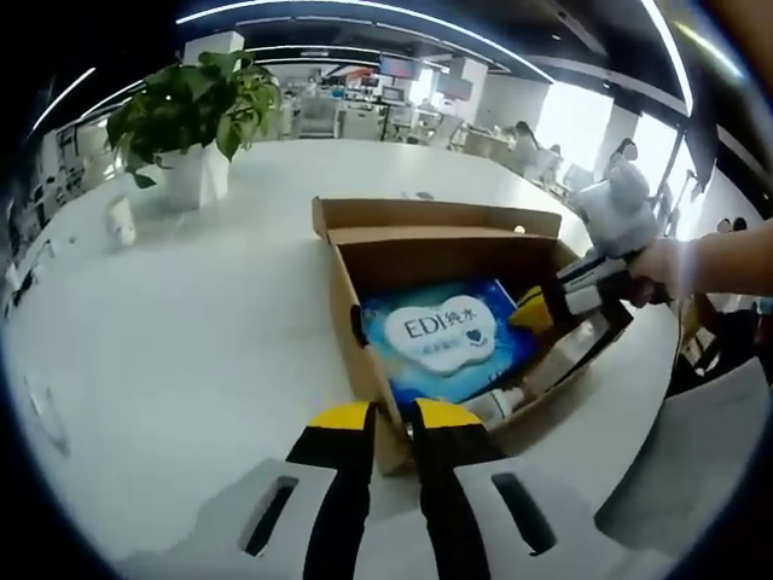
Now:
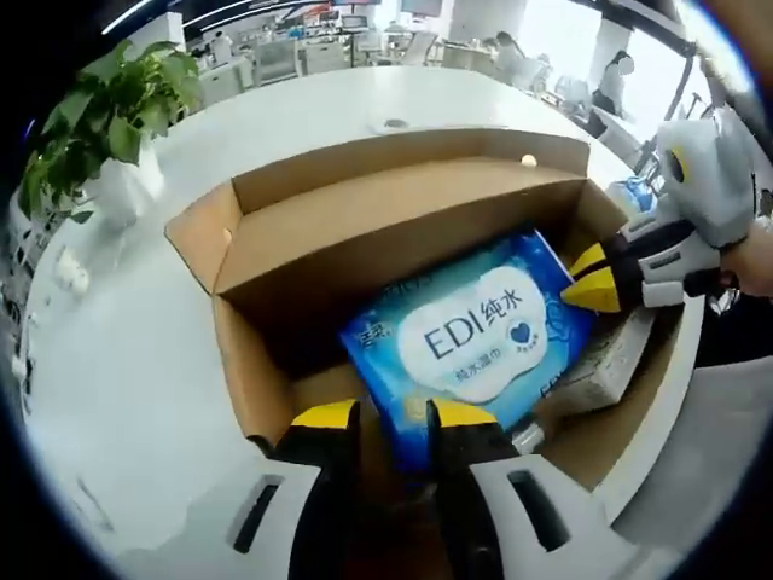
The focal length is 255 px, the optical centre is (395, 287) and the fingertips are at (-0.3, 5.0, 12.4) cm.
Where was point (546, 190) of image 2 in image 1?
[525, 242]
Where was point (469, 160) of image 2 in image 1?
[476, 226]
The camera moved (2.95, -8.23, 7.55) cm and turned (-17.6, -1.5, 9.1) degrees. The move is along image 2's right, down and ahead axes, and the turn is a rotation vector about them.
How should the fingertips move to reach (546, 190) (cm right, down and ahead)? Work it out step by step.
In image 1: (525, 242)
Lens distortion: too large to triangulate
Depth ≈ 15.6 cm
Right of the camera ≈ 11.3 cm
Down from the camera ≈ -7.2 cm
Offset = (right, down, depth) − fingertips = (11.3, -7.2, 15.6) − (-0.3, 5.0, 12.4) = (11.6, -12.2, 3.2) cm
Between the fingers? no
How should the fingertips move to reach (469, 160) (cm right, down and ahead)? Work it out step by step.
In image 1: (476, 226)
Lens distortion: too large to triangulate
Depth ≈ 25.7 cm
Right of the camera ≈ 8.4 cm
Down from the camera ≈ -14.5 cm
Offset = (right, down, depth) − fingertips = (8.4, -14.5, 25.7) − (-0.3, 5.0, 12.4) = (8.7, -19.5, 13.3) cm
Between the fingers? no
